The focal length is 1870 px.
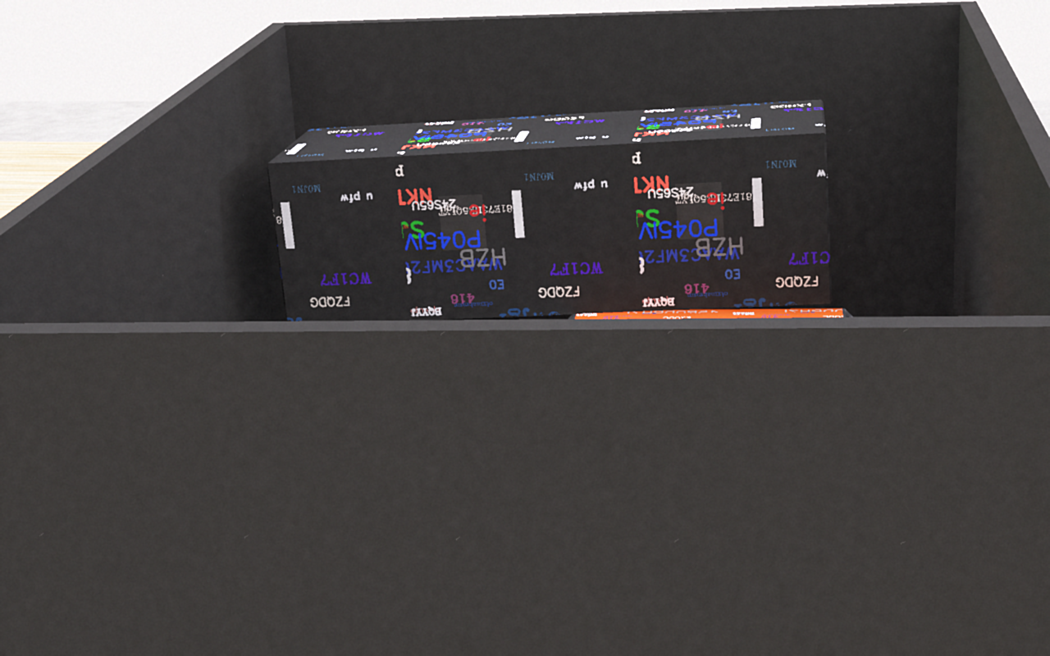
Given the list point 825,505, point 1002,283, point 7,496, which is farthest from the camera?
point 1002,283

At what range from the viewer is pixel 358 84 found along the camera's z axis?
0.812 m

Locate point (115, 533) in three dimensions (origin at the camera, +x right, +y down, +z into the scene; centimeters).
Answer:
(-9.9, 5.0, 45.1)

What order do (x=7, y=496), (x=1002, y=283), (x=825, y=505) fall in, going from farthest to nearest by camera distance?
(x=1002, y=283)
(x=7, y=496)
(x=825, y=505)

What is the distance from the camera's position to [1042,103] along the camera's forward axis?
4875mm

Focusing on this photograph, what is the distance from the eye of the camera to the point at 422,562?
443mm

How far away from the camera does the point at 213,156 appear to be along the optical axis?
0.708 metres

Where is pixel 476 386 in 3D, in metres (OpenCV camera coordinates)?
(-0.011, 0.013, 0.426)

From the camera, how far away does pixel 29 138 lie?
5.129 metres

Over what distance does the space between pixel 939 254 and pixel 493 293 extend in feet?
0.695

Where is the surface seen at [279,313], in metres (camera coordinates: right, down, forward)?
(-0.105, -0.006, 0.797)

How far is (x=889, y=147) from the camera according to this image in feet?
2.595

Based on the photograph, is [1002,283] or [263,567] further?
[1002,283]

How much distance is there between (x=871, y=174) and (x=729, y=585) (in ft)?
1.299

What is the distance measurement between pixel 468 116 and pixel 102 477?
0.394 m

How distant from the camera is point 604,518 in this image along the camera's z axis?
1.419 ft

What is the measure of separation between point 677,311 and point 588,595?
0.282 meters

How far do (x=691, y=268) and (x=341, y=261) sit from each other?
0.441 feet

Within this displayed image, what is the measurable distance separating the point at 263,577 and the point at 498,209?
0.279 m

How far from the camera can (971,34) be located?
0.720m

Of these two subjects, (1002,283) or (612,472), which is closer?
(612,472)

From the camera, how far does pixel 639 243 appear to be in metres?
0.700

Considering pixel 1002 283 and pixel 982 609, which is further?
pixel 1002 283
